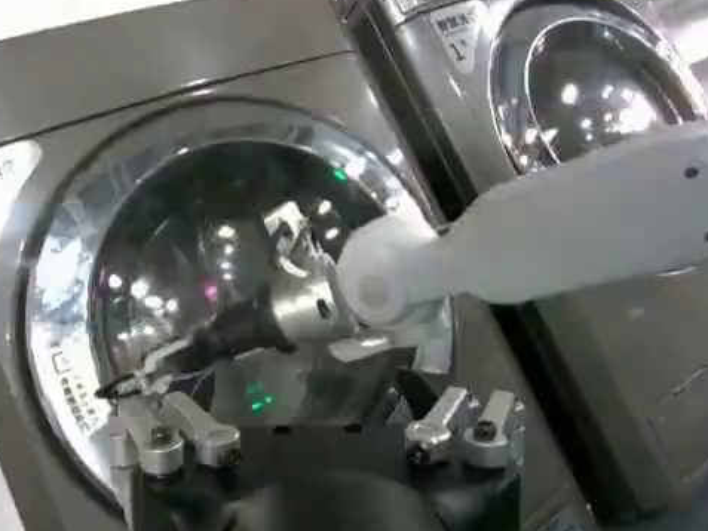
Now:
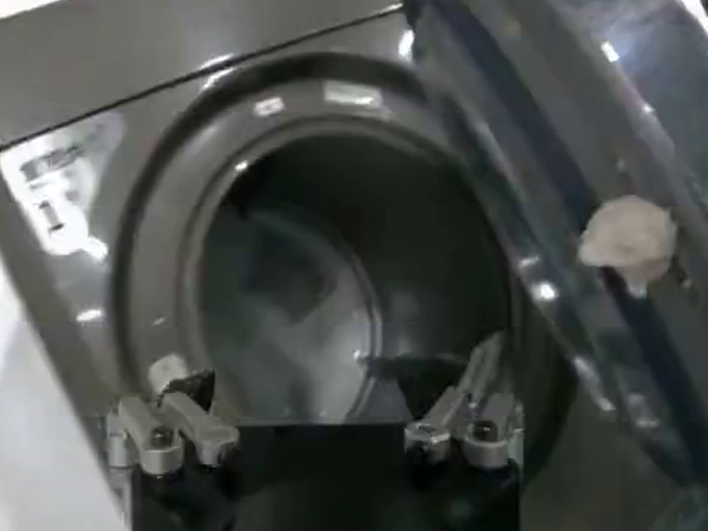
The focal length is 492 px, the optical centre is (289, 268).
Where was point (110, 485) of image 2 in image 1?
[5, 467]
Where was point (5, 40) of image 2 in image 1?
out of view
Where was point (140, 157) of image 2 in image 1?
[54, 180]
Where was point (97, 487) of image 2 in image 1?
out of view
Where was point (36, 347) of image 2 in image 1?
out of view
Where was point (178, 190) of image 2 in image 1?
[84, 211]
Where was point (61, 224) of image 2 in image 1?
out of view
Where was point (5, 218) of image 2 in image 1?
out of view
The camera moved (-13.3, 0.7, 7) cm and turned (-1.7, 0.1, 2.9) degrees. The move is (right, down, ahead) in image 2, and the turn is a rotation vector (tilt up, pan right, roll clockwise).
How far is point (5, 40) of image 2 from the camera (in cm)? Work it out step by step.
Same point in image 1: out of view, so can't triangulate
Estimated depth ≈ 51.4 cm
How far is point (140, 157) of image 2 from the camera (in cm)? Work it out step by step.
Same point in image 1: (54, 180)
Lens distortion: small
Corrected for the turn = (54, 180) rotated by (1.7, -0.1, -2.9) degrees = (47, 177)
Disparity in x = 47 - 140 = -93 px
Pixels from centre = 47 - 289 = -242 px
Depth = (focal length * move right - pixels from centre * move ahead) / disparity = (492 * (-13.3) - (-242) * 7) / (-93) = (-6543.6 - (-1694)) / (-93) = -4849.6 / (-93) = 52.1 cm
